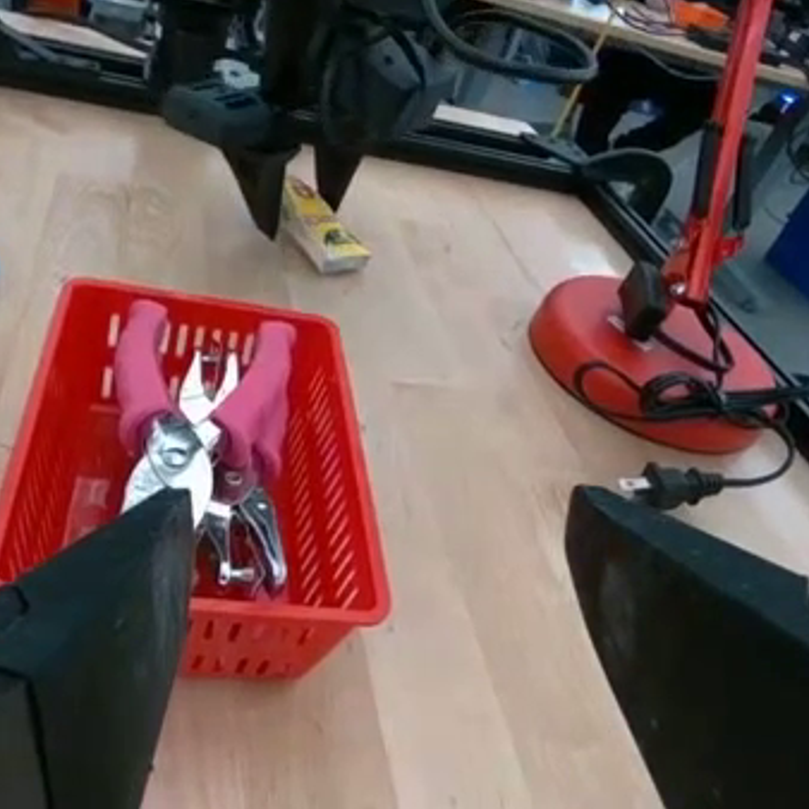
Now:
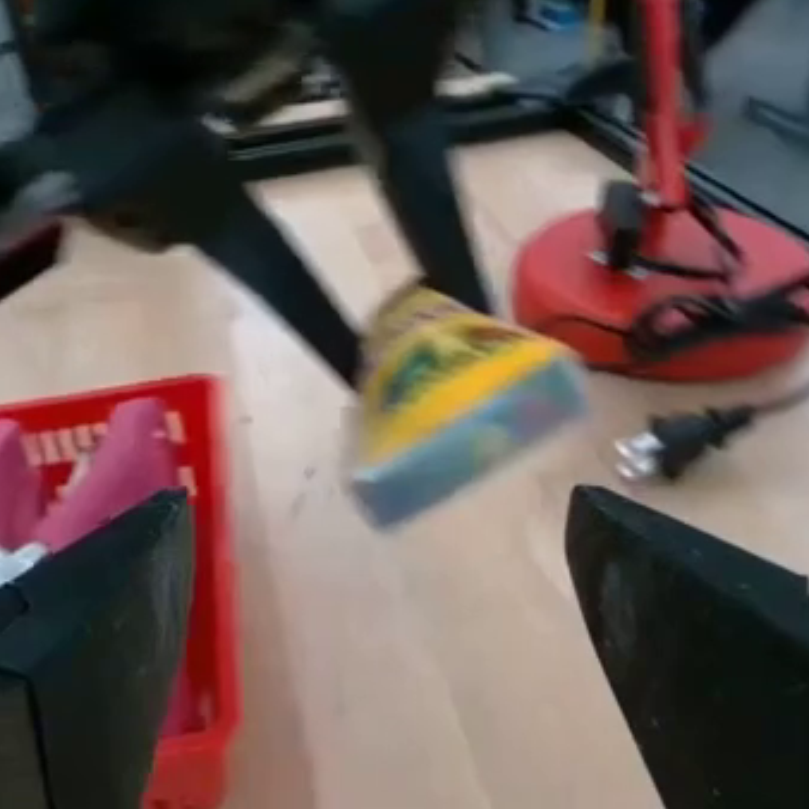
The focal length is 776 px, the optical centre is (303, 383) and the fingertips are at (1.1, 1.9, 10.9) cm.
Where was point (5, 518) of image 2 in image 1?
[171, 394]
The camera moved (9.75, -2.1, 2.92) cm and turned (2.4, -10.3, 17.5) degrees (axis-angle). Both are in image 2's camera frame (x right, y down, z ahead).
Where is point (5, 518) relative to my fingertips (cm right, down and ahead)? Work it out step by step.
Match in image 1: (171, 394)
Lens distortion: small
With the camera's turn undone = (171, 394) rotated by (-2.4, 10.3, -17.5) degrees = (324, 444)
Parallax in x = 324 - 5 = 319 px
Pixels from centre = 324 - 303 = 21 px
Depth = (focal length · move right - pixels from centre · move ahead) / parallax = (776 · 9.75 - 21 · 2.92) / 319 = (7566 - 61.32) / 319 = 7504.68 / 319 = 23.5 cm
Right of the camera = (x - centre x) · depth / focal length = (5 - 303) · 23.5 / 776 = -9.0 cm
Down from the camera = (y - centre y) · depth / focal length = (518 - 383) · 23.5 / 776 = 4.1 cm
From the fingertips = (right, down, depth) - fingertips = (-9.0, 4.1, 23.5) - (1.1, 1.9, 10.9) = (-10.1, 2.2, 12.6) cm
Would closing now pinch that exact spot? no
